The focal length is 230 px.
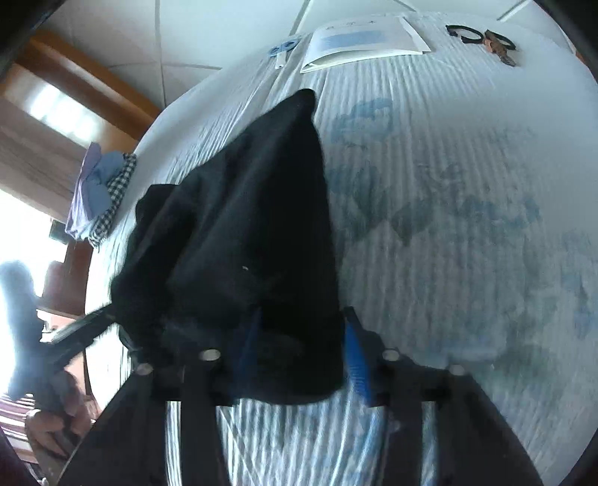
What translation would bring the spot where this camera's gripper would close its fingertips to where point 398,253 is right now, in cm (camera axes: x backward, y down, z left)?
(-0.3, -3.6, -6.1)

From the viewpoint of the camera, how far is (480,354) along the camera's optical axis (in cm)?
9.1

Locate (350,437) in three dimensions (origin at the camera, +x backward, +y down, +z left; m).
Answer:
(-0.109, 0.117, -0.033)

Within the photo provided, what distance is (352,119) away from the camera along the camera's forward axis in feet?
0.59

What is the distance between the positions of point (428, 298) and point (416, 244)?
34mm

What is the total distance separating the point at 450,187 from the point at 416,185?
0.079 ft

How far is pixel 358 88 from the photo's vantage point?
188 millimetres

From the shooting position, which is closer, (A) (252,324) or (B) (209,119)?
(A) (252,324)

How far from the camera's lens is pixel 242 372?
0.253 ft

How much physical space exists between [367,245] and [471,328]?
0.09 metres

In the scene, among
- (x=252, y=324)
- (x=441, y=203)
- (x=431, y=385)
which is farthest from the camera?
(x=441, y=203)

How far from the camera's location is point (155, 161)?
0.39 metres

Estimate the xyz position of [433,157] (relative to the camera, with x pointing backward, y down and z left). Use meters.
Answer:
(-0.135, -0.068, -0.098)

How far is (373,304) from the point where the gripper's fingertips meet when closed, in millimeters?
45

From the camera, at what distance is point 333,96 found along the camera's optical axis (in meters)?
0.20

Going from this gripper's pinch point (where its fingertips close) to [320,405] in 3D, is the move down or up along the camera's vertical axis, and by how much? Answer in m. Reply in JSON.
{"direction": "down", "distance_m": 0.062}

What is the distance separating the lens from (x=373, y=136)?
16.4cm

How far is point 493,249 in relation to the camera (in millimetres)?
102

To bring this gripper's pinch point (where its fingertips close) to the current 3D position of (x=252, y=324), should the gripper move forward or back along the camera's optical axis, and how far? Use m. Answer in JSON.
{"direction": "back", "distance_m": 0.026}

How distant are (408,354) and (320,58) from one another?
1.083 feet

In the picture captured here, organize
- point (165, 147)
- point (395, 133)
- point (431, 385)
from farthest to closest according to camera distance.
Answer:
point (165, 147) → point (395, 133) → point (431, 385)

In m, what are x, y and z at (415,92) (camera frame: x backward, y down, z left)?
(-0.156, -0.149, -0.109)

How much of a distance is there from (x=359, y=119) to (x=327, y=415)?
231 millimetres

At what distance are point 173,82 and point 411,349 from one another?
937 millimetres

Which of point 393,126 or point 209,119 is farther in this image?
point 209,119

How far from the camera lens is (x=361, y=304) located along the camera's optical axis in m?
0.14

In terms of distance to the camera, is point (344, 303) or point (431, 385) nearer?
point (431, 385)
